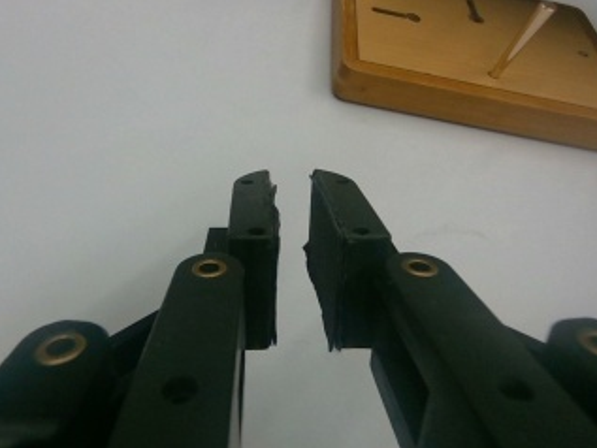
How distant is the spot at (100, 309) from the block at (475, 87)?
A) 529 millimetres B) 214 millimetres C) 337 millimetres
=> B
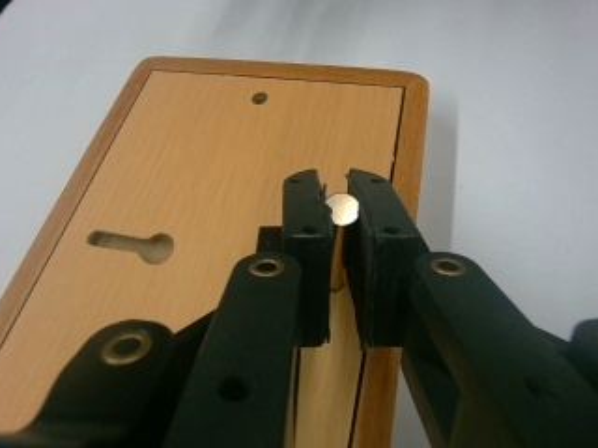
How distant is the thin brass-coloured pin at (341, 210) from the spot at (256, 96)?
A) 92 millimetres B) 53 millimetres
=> A
